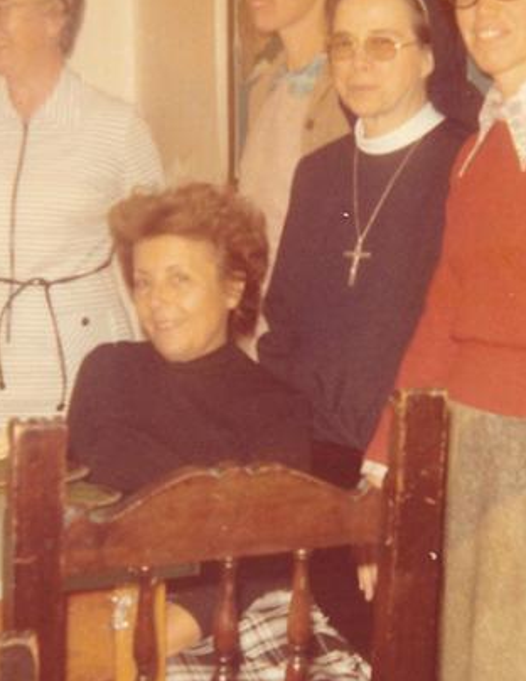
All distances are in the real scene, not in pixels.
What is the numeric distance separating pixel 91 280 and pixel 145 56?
1.02m

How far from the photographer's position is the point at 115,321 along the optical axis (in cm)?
286

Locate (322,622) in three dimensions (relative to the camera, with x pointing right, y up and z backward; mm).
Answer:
(81, -380, -1855)

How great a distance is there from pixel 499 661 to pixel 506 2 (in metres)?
0.75

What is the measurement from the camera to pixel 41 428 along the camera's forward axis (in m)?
0.95

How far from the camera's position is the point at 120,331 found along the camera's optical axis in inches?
113

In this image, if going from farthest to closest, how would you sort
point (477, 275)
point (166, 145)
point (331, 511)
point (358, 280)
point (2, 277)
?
point (166, 145)
point (2, 277)
point (358, 280)
point (477, 275)
point (331, 511)

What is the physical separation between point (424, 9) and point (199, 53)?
4.69 feet

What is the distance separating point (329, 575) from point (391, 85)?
0.69 m

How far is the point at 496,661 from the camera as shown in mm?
1569

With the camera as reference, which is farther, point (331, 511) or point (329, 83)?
point (329, 83)

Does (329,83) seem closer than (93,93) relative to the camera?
Yes

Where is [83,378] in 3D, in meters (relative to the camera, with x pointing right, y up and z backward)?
(-0.28, -0.06, -2.13)

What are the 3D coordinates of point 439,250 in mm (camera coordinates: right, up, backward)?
(239, 122, -1878)

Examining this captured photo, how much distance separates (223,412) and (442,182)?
17.7 inches

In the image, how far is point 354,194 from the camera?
78.3 inches

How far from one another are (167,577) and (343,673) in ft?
0.95

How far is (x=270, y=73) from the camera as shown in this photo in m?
2.62

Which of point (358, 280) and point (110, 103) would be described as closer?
point (358, 280)

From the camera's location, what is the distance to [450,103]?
190 cm

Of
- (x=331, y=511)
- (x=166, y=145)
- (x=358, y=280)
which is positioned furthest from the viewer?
(x=166, y=145)

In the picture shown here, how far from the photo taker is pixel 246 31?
2.91m

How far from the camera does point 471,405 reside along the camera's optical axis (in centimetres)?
163
